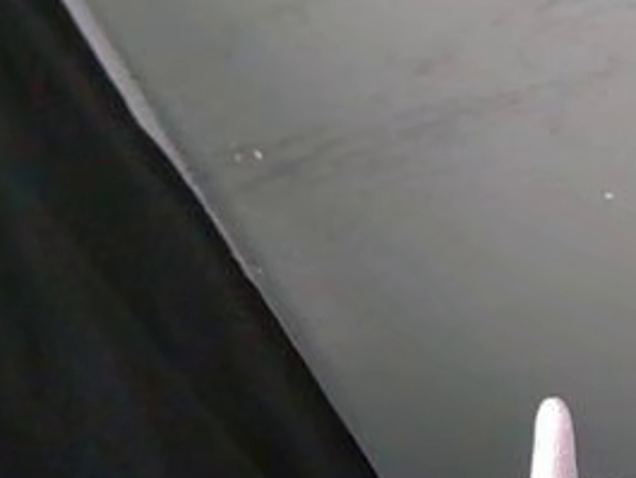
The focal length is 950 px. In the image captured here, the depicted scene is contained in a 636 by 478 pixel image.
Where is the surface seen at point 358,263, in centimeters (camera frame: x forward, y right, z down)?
(92.8, 4.2, 2.3)

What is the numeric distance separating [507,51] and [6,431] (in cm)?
58.9

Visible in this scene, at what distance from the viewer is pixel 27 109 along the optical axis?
0.94m

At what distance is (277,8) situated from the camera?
0.82 metres

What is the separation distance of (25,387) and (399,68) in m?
0.47

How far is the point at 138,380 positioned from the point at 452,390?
31.3cm

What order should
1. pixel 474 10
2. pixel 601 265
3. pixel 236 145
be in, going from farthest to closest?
pixel 236 145 > pixel 601 265 > pixel 474 10

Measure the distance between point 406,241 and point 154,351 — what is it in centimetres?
29.2

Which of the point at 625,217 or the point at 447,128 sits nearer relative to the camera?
the point at 625,217

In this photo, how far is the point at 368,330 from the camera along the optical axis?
0.97 m

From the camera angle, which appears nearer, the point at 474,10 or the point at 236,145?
the point at 474,10

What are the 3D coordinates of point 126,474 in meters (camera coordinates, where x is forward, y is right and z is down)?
(1.001, -0.183, 0.231)

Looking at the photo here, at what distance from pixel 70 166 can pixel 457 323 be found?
1.305 feet

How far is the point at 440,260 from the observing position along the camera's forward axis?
0.87 m

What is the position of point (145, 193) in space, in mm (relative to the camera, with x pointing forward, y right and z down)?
(962, -163, -46)

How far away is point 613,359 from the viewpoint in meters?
0.82

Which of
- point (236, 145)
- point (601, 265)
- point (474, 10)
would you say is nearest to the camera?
point (474, 10)

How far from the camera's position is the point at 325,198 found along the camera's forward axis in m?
0.91

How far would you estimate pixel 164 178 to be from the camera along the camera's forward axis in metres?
0.97

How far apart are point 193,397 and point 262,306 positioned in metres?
0.12

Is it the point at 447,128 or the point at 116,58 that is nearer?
the point at 447,128

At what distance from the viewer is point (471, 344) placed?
0.90m

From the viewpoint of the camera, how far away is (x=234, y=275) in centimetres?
98.3
